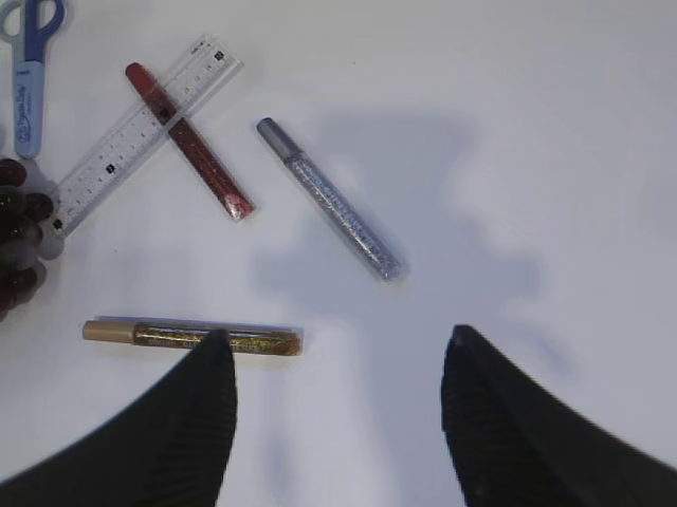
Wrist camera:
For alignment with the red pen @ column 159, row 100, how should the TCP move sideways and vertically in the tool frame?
left: 109 mm / up: 12 mm
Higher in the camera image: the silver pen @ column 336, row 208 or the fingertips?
the silver pen @ column 336, row 208
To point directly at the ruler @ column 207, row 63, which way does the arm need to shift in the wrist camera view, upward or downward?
up
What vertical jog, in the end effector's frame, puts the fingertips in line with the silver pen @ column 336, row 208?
down: 41 mm
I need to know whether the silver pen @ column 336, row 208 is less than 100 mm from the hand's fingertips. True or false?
false
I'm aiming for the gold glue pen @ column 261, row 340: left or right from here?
left
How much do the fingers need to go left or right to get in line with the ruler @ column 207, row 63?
left: 76 mm
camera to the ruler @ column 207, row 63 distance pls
around 328 mm
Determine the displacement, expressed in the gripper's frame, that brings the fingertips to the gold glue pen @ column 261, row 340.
left: 40 mm / down: 106 mm / forward: 147 mm
